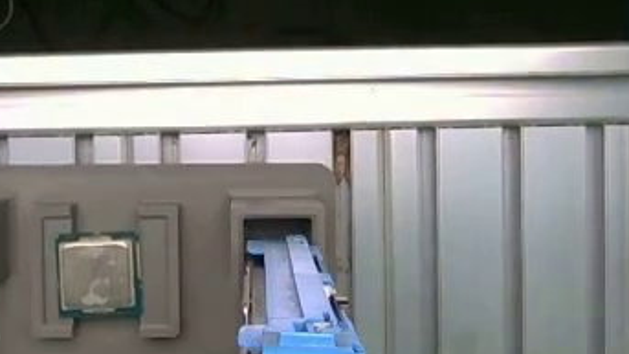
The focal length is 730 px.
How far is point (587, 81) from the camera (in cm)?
34.0
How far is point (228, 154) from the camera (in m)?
0.337
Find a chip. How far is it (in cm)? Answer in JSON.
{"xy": [96, 274], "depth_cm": 31.8}
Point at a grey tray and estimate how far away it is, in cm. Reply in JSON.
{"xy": [193, 195], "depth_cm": 33.0}
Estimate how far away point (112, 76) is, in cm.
33.7
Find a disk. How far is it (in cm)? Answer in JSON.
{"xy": [296, 279], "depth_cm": 19.3}
